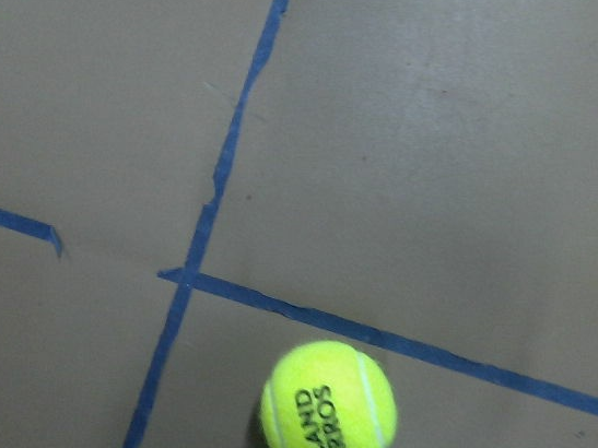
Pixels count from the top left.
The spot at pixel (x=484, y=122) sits 313 mm from the camera.
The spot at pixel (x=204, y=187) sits 315 mm from the camera.
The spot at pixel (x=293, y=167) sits 314 mm from the camera.
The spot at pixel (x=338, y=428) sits 234 mm from the camera.
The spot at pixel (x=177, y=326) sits 305 mm from the camera.
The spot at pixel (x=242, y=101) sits 321 mm from the camera.
